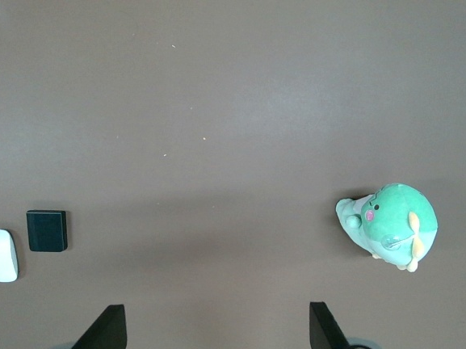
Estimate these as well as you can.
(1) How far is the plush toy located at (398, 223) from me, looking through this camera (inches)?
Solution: approx. 17.2 inches
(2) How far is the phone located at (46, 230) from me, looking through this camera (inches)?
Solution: approx. 24.4 inches
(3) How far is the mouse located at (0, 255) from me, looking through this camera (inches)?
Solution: approx. 24.9 inches
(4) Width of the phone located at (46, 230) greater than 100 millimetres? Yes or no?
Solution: no
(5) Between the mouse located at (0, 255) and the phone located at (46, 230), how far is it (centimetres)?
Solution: approx. 11.7 centimetres
